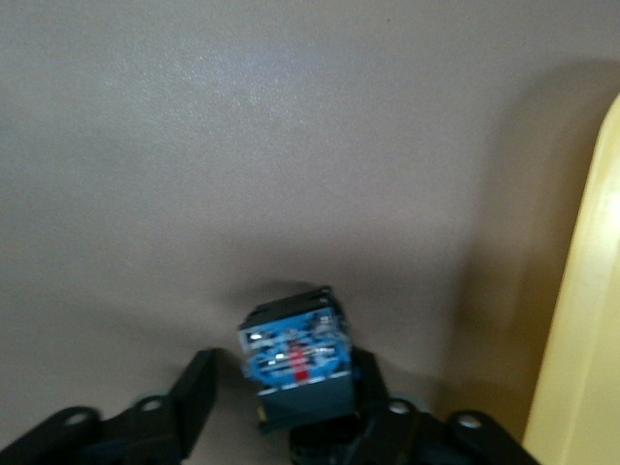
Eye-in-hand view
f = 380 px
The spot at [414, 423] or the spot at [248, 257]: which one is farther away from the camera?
The spot at [248, 257].
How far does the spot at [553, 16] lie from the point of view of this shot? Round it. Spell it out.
Fourteen centimetres.
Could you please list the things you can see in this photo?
I can see black gripper fingers, a small box-like object with a blue, white and red patterned side, part of a smooth yellow object, and a plain greyish surface.
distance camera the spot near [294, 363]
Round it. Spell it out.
Thirteen centimetres.
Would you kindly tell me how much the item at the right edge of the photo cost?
I'm sorry, but I can't tell its price from the photo.
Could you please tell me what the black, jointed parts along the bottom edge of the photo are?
They appear to be the fingers of the robot's gripper.
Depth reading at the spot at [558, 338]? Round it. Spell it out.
Twelve centimetres.
